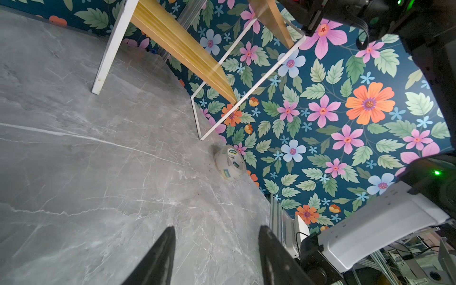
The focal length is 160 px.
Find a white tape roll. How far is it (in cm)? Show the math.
Position in the image: (230, 163)
Edge pixels: (221, 149), (238, 175)
Size in pixels = sqrt((238 - 221)**2 + (175 - 149)**2) = 31 px
Real size ~ 9.2 cm
Depth = focal length * real size / size in pixels = 160 * 9.2 / 31 = 47.5 cm
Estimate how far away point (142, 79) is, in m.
0.458
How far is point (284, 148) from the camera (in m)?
0.629
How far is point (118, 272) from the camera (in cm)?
19.8
